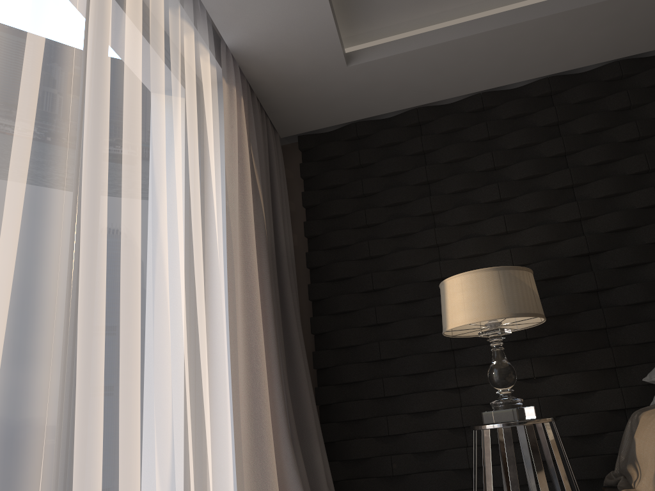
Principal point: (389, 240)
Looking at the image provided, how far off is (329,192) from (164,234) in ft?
5.84

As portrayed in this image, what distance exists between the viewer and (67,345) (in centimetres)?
131

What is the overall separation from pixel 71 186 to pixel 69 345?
40 centimetres

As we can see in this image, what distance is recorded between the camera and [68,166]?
1414 millimetres

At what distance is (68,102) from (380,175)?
217 centimetres

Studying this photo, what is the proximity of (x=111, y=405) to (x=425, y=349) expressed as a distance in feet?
6.20

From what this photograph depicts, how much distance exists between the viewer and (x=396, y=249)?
3298mm

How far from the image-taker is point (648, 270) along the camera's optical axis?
115 inches

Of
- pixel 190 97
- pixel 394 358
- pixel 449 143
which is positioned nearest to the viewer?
pixel 190 97

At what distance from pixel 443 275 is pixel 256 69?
1.50m

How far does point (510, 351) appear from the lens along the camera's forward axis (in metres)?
2.96

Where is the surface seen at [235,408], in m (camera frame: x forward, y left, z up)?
(2.28, 0.62, -0.68)

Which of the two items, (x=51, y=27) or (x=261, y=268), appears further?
(x=261, y=268)

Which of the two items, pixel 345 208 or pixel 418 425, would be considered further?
pixel 345 208

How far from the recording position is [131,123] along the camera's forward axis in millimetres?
1679

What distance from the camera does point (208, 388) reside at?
2157 millimetres

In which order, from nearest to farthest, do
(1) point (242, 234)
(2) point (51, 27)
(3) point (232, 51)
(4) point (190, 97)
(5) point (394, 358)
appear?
(2) point (51, 27) < (4) point (190, 97) < (1) point (242, 234) < (3) point (232, 51) < (5) point (394, 358)

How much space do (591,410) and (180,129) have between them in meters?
2.29

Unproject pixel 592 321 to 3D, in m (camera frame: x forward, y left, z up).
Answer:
(2.89, -1.04, -0.42)

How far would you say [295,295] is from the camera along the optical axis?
10.7ft

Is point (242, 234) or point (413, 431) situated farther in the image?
point (413, 431)

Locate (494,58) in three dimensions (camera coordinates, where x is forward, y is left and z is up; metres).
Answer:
(3.11, -0.58, 1.00)

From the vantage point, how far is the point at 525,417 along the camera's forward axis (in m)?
2.35
